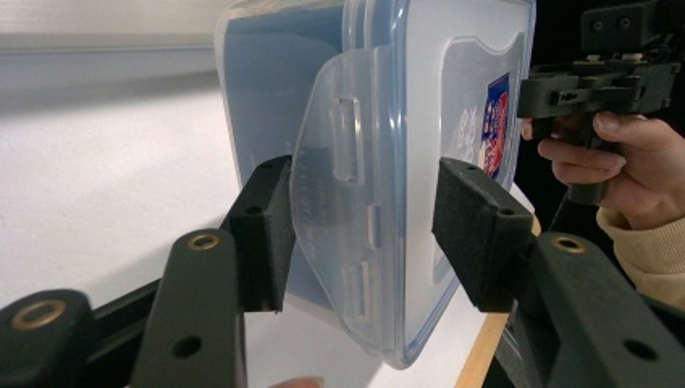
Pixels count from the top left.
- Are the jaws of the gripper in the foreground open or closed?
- Open, around a container
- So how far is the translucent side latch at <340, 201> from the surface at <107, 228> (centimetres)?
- 12.3cm.
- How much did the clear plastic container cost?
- I can't tell its price from the photo.
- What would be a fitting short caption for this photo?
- Black gripper around a clear plastic container
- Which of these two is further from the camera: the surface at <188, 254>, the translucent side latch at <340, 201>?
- The translucent side latch at <340, 201>.
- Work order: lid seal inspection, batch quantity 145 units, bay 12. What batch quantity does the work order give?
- 145 units
